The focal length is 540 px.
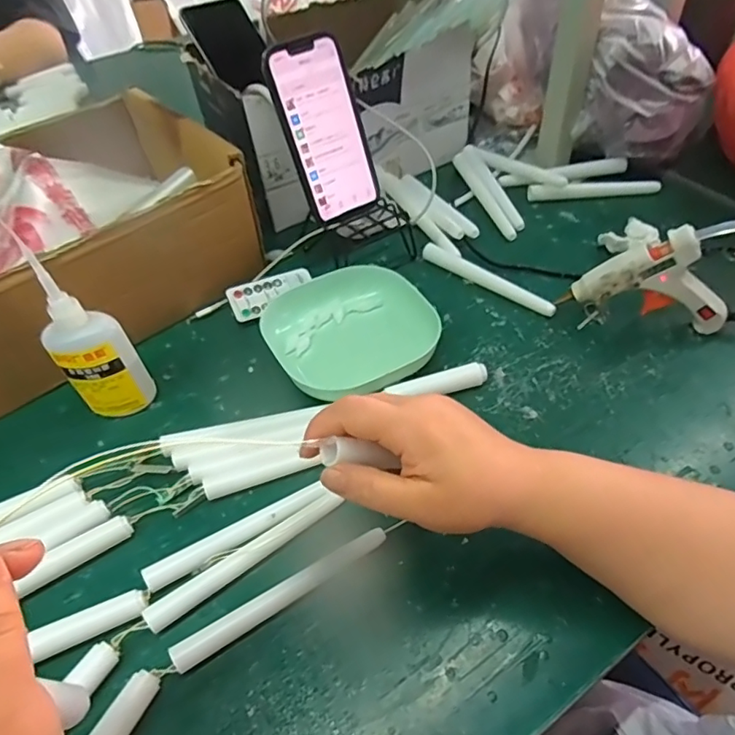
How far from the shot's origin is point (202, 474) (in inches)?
16.04

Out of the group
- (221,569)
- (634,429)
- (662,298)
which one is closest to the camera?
(221,569)

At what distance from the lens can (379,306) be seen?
53.7 cm

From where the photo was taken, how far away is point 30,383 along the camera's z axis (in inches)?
19.00

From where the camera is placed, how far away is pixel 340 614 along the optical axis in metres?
0.337

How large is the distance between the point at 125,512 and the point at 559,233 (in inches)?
20.17

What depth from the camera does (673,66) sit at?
0.625m

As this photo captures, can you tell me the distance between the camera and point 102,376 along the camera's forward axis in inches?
17.43

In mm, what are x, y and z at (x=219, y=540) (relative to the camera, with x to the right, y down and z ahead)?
(-104, 124, 376)

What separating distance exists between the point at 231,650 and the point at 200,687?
1.08 inches

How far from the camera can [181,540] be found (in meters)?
0.389

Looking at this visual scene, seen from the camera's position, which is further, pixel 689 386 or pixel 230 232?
pixel 230 232

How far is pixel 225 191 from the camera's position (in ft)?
1.739

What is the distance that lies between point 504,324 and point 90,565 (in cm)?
40.0

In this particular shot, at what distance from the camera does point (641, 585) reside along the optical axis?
0.287 m

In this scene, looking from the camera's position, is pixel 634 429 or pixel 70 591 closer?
pixel 70 591

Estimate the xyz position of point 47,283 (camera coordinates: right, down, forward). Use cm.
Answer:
(-22.1, -5.5, 40.1)

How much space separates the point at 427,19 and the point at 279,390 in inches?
17.93

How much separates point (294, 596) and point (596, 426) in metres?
0.269

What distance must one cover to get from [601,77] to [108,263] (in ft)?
1.787

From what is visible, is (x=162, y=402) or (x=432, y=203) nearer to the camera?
(x=162, y=402)

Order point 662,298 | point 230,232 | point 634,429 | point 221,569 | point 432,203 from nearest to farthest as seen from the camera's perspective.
point 221,569, point 634,429, point 662,298, point 230,232, point 432,203

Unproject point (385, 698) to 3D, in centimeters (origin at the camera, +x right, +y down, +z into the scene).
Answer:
(1.1, 19.9, 30.1)
